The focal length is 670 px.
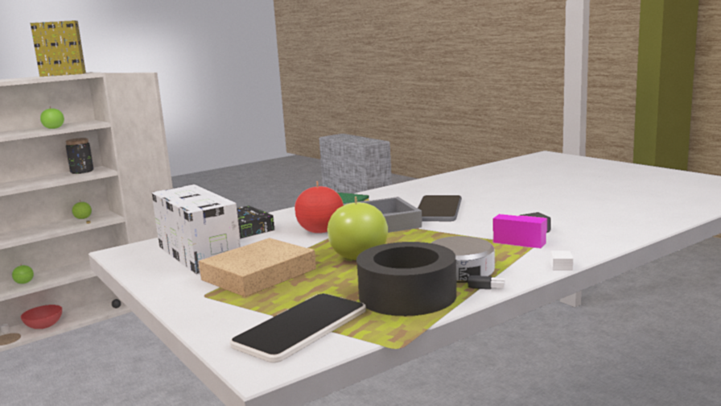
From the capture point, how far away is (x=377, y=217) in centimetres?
89.4

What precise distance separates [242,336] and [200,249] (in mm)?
236

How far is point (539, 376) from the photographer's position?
6.851 feet

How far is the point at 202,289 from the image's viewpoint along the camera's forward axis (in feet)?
2.775

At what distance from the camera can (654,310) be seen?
8.196 feet

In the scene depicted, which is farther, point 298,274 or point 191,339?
point 298,274

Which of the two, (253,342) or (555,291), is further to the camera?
(555,291)

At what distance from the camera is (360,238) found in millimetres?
878

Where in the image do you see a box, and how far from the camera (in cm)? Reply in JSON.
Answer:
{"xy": [257, 266], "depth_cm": 83.6}

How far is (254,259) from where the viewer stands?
2.821 ft

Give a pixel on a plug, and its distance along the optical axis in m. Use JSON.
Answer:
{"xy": [484, 282], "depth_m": 0.788}

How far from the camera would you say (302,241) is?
101.5cm

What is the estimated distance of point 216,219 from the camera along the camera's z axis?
0.899 m

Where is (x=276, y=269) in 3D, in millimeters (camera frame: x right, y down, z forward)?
(-105, 83, 842)

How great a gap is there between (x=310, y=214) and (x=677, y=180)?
2.316 feet

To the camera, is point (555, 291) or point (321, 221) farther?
point (321, 221)

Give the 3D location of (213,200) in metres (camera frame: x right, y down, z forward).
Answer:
(-0.204, -0.004, 0.933)

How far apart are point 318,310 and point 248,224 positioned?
34.2 cm

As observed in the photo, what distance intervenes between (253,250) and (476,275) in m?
0.295
